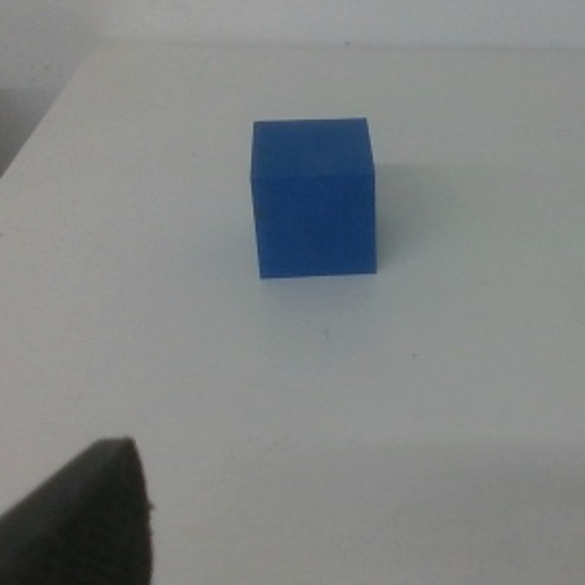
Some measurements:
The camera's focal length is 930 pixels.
Teleop here, how wide is the blue cube at <316, 196> so I can set the jaws? (in metres) A rough figure will do.
0.05

how far away is the blue cube at <316, 196> from the camera in this shot
(in metres) A rough figure will do.
0.38

